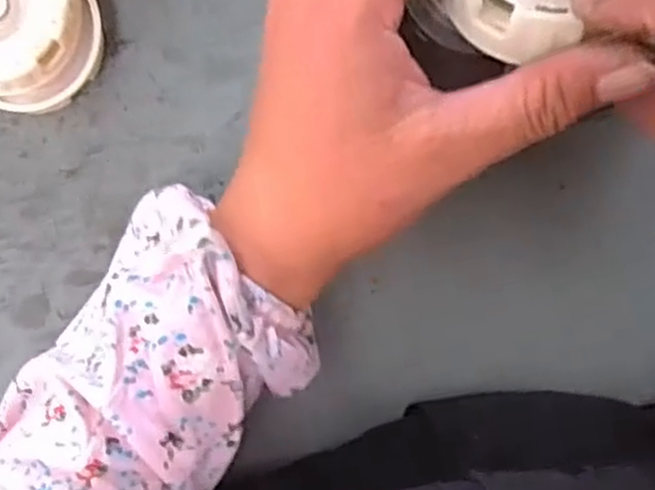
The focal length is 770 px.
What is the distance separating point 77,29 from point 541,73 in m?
0.18

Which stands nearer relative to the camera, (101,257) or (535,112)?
(535,112)

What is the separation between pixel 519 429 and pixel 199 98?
0.19 meters

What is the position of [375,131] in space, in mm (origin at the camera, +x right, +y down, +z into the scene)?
(13, -33, 240)

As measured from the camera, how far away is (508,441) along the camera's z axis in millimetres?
311

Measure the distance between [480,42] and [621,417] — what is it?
0.17 meters

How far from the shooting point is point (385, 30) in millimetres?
237

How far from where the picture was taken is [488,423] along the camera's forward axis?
316mm

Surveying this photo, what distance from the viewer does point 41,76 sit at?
300mm

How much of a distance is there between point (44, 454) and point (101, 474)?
2.3 centimetres

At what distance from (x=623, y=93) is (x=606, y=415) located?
0.472ft

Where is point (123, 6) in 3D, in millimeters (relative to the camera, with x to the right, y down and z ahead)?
(-89, -102, 330)

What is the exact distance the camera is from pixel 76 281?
1.069ft

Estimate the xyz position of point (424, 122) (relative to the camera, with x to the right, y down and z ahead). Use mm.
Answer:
(27, -36, 241)

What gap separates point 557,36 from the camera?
0.24 meters

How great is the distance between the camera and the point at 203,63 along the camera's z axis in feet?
1.10

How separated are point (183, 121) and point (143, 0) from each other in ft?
0.18

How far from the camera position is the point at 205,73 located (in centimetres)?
33.4

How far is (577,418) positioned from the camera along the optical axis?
0.32 m
